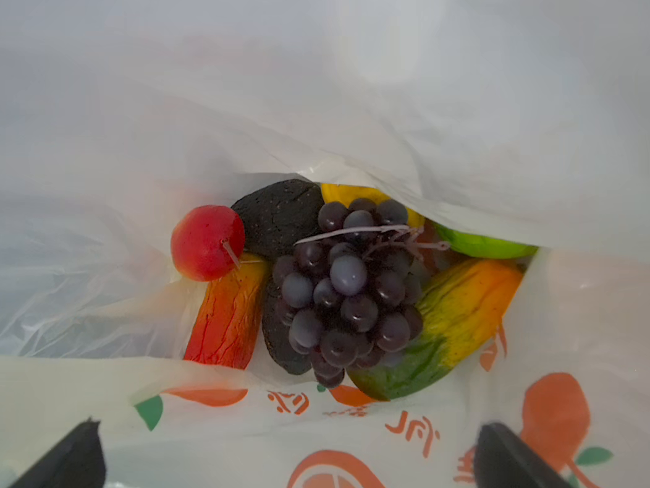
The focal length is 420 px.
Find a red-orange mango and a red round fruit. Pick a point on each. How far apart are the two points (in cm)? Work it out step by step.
Red-orange mango: at (230, 316), depth ≈ 29.7 cm
Red round fruit: at (206, 244), depth ≈ 28.4 cm
Difference across the image ≈ 5.1 cm
Depth difference = 29.7 - 28.4 = 1.3 cm
Distance = sqrt(difference across the image^2 + depth difference^2) = sqrt(5.1^2 + 1.3^2) = 5.3 cm
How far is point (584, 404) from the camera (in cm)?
16.4
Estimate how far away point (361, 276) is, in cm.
19.9
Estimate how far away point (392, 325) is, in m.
0.21
